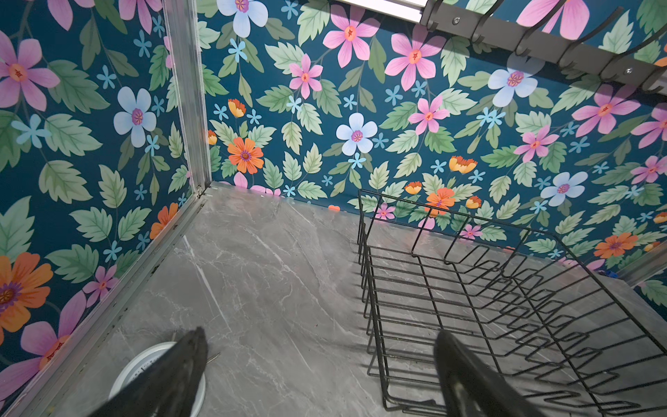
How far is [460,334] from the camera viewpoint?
41.0 cm

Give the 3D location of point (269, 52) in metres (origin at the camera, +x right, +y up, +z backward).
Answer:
(-0.096, 0.279, -0.437)

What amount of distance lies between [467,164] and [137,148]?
66.0 centimetres

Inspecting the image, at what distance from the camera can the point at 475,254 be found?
581mm

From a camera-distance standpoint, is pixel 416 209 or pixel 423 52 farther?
pixel 416 209

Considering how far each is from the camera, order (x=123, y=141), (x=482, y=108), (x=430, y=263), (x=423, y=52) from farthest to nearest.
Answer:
(x=430, y=263), (x=482, y=108), (x=423, y=52), (x=123, y=141)

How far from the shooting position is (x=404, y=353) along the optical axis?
1.200 ft

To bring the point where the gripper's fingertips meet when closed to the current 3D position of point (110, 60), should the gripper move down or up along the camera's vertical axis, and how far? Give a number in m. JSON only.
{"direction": "up", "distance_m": 0.246}

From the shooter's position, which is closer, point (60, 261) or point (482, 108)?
point (60, 261)

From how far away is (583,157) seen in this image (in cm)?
49.8

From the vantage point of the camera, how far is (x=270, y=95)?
480mm

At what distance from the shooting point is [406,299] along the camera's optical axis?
0.44m

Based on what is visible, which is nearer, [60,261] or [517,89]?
[60,261]

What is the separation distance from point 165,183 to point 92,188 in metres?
0.16

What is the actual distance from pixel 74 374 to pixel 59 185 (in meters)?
0.22

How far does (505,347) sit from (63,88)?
2.418ft

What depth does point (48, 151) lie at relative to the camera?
0.27m

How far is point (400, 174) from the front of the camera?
558 mm

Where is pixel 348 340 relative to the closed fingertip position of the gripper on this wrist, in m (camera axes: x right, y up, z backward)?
(0.046, -0.138, -0.270)

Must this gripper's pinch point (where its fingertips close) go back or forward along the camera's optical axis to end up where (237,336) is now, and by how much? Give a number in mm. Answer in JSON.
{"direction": "forward", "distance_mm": 242}

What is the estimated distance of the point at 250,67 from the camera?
17.89 inches

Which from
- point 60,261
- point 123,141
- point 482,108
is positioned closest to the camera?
point 60,261

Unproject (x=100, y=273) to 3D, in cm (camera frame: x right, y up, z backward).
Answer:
(-34.8, -9.2, -36.9)

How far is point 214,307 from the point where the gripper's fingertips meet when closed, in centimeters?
32.3

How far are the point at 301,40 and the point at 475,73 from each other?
0.33 m

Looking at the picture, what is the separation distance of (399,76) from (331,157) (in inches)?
8.06

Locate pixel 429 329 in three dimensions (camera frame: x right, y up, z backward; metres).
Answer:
(0.192, -0.192, -0.405)
